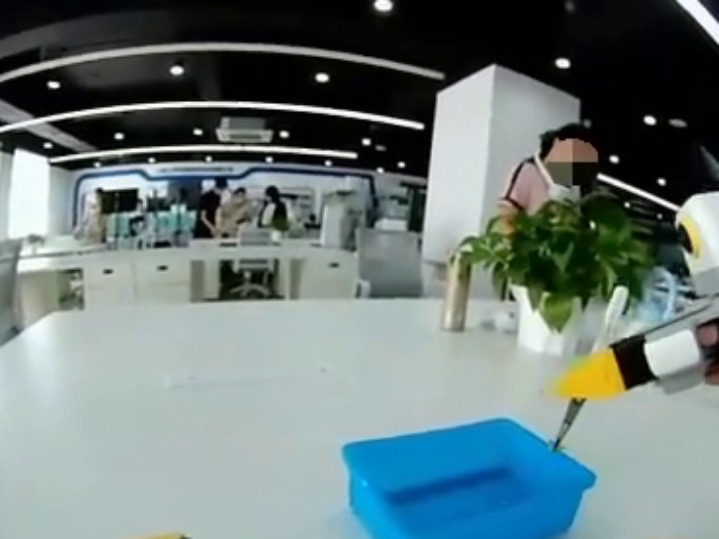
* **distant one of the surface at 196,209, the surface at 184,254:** The surface at 196,209.
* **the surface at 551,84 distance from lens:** 3.2 m.
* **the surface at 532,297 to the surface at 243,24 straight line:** 3.3 m.
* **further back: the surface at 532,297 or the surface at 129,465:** The surface at 532,297.
